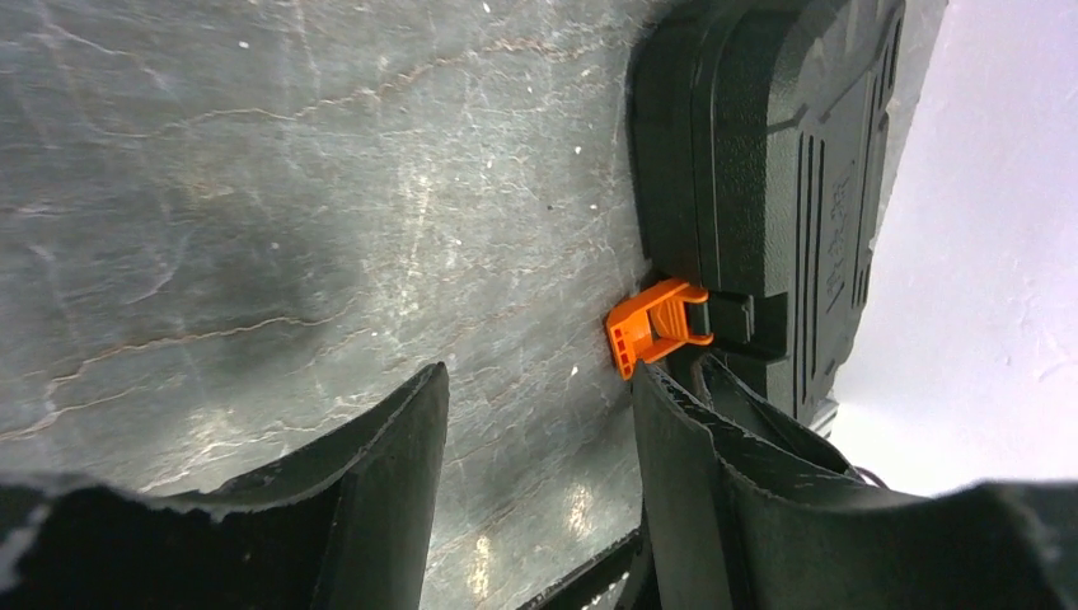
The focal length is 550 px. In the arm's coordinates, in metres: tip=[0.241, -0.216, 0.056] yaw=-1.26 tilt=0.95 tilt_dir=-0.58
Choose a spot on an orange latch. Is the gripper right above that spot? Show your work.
Orange latch: at (648, 331)
Going straight down, the gripper lands at: (431, 329)
Offset right in the image ~ 0.119 m
Offset up in the image ~ -0.034 m
Image right, in the arm's axes = (cos(yaw), sin(yaw)) = (cos(-1.26), sin(-1.26)) = (0.306, -0.952)
Image up, in the arm's axes = (-sin(yaw), cos(yaw)) = (0.952, 0.306)
Move = offset right * image right + offset up * image up = 0.119 * (0.306, -0.952) + (-0.034) * (0.952, 0.306) = (0.004, -0.124) m
Target = tip + move = (0.241, -0.216) + (0.004, -0.124) = (0.245, -0.340) m
Distance to move = sqrt(0.004**2 + (-0.124)**2) = 0.124 m
Lined up (within 0.02 m)? 0.124 >= 0.02, so no
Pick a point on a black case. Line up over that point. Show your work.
Black case: at (762, 75)
Going straight down, the gripper lands at: (431, 329)
Offset right in the image ~ 0.094 m
Offset up in the image ~ 0.078 m
Image right, in the arm's axes = (cos(yaw), sin(yaw)) = (cos(-1.26), sin(-1.26)) = (0.306, -0.952)
Image up, in the arm's axes = (-sin(yaw), cos(yaw)) = (0.952, 0.306)
Move = offset right * image right + offset up * image up = 0.094 * (0.306, -0.952) + 0.078 * (0.952, 0.306) = (0.103, -0.066) m
Target = tip + move = (0.241, -0.216) + (0.103, -0.066) = (0.344, -0.282) m
Distance to move = sqrt(0.103**2 + (-0.066)**2) = 0.122 m
Lined up before the move (within 0.02 m)? 0.122 >= 0.02, so no
